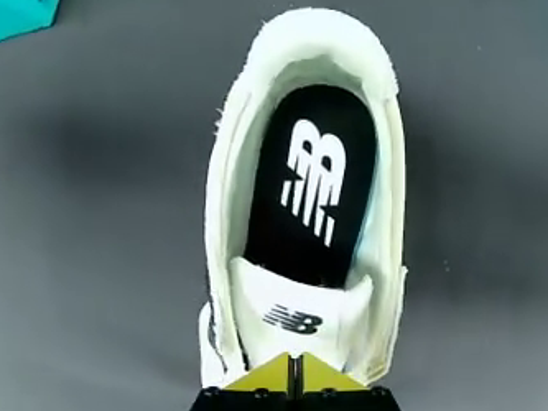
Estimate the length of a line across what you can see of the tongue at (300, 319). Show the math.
Physical span ≈ 4.8 cm
Edge pixels: (234, 310), (364, 329)
Span in the image = sqrt((364 - 234)^2 + (329 - 310)^2) = 131 px
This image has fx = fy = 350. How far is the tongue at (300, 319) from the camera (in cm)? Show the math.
Depth = focal length * physical span / span in the image = 350 * 4.8 / 131 = 12.8 cm
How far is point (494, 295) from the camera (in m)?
0.22
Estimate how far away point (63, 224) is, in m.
0.22
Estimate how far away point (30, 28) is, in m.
0.18
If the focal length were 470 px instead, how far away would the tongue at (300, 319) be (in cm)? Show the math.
Depth = focal length * physical span / span in the image = 470 * 4.8 / 131 = 17.2 cm
